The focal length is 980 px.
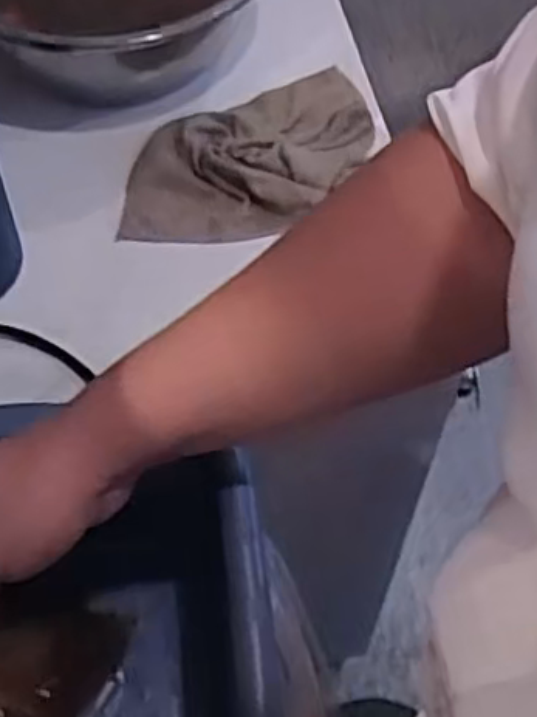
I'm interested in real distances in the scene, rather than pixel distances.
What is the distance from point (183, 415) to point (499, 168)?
0.582ft

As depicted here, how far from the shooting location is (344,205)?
0.426m

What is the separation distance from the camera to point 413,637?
1.335 meters

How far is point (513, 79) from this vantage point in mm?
369

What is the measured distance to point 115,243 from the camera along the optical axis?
714 mm

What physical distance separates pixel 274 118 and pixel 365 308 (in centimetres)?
38.9

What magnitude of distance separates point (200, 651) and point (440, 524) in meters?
0.768

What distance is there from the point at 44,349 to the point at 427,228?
13.49 inches

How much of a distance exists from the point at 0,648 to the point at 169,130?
39.0 cm

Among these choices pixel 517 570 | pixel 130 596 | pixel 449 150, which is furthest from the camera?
pixel 130 596

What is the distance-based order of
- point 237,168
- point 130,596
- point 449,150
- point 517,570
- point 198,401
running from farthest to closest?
point 237,168 > point 130,596 > point 198,401 > point 449,150 > point 517,570

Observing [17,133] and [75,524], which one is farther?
[17,133]

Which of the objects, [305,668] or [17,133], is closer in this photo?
[305,668]

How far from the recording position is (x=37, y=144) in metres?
0.782

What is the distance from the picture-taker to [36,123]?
0.774 meters

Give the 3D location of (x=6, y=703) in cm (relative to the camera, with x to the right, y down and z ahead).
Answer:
(-13.2, 17.2, 52.1)

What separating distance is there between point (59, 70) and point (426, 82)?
166.4 cm

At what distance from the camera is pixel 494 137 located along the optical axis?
1.262ft

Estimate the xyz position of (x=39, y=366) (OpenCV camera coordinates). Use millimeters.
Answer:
(-153, 4, 660)

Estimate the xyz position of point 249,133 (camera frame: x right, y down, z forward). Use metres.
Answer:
(-0.014, -0.175, 0.750)

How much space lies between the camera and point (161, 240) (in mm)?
712

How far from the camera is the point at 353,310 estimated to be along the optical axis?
420 mm

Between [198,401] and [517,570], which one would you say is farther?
[198,401]
